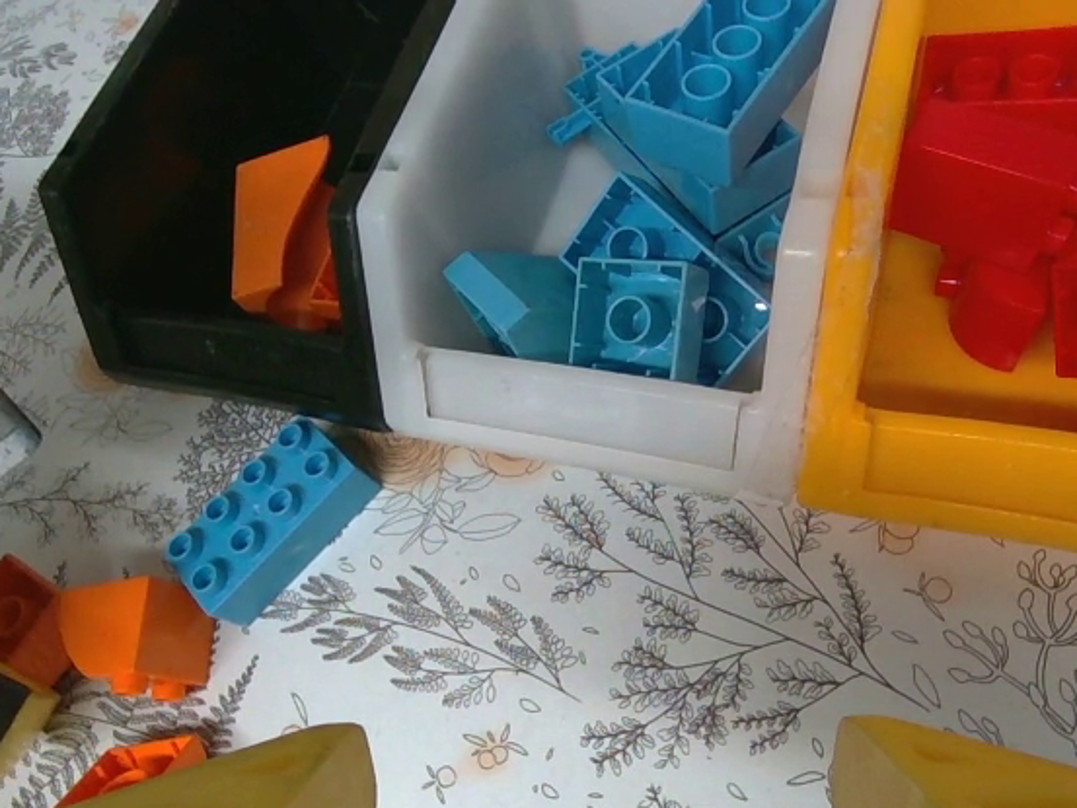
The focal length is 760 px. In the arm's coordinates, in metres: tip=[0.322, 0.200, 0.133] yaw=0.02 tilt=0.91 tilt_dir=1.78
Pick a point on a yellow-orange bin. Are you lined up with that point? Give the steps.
Yellow-orange bin: at (924, 437)
Going straight down, the gripper lands at: (711, 795)
Error right in the image ≈ 0.060 m
Error up in the image ≈ 0.072 m
Image right, in the arm's axes = (cos(yaw), sin(yaw)) = (cos(0.02), sin(0.02)) = (1.000, 0.020)
Image up, in the arm's axes = (-sin(yaw), cos(yaw)) = (-0.020, 1.000)
Move = error right · image right + error up · image up = 0.060 · (1.000, 0.020) + 0.072 · (-0.020, 1.000) = (0.059, 0.073) m
New position = tip + move = (0.322, 0.200) + (0.059, 0.073) = (0.381, 0.273) m
Distance to move = √(0.059² + 0.073²) = 0.094 m
Lined up (within 0.02 m)? 0.094 ≥ 0.02, so no
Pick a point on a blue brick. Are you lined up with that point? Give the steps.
Blue brick: at (258, 536)
Going straight down, the gripper lands at: (711, 795)
Error right in the image ≈ -0.130 m
Error up in the image ≈ 0.077 m
Image right, in the arm's axes = (cos(yaw), sin(yaw)) = (cos(0.02), sin(0.02)) = (1.000, 0.020)
Image up, in the arm's axes = (-sin(yaw), cos(yaw)) = (-0.020, 1.000)
Move = error right · image right + error up · image up = -0.130 · (1.000, 0.020) + 0.077 · (-0.020, 1.000) = (-0.132, 0.074) m
New position = tip + move = (0.322, 0.200) + (-0.132, 0.074) = (0.190, 0.274) m
Distance to move = √((-0.132)² + 0.074²) = 0.151 m
Lined up (within 0.02 m)? 0.151 ≥ 0.02, so no
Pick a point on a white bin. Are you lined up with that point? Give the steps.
White bin: at (474, 176)
Going straight down, the gripper lands at: (711, 795)
Error right in the image ≈ -0.050 m
Error up in the image ≈ 0.170 m
Image right, in the arm's axes = (cos(yaw), sin(yaw)) = (cos(0.02), sin(0.02)) = (1.000, 0.020)
Image up, in the arm's axes = (-sin(yaw), cos(yaw)) = (-0.020, 1.000)
Move = error right · image right + error up · image up = -0.050 · (1.000, 0.020) + 0.170 · (-0.020, 1.000) = (-0.053, 0.169) m
New position = tip + move = (0.322, 0.200) + (-0.053, 0.169) = (0.269, 0.369) m
Distance to move = √((-0.053)² + 0.169²) = 0.177 m
Lined up (within 0.02 m)? 0.177 ≥ 0.02, so no
